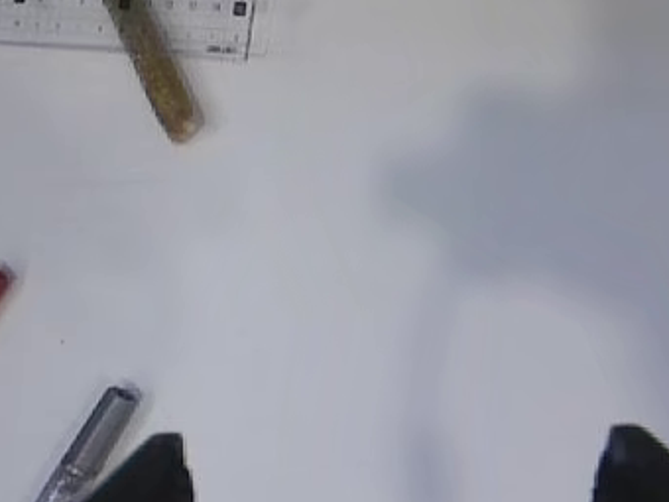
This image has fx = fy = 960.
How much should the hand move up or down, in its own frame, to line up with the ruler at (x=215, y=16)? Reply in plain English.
That's 4 mm up, gripper frame.

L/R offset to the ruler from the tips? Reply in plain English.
Probably 60 mm left.

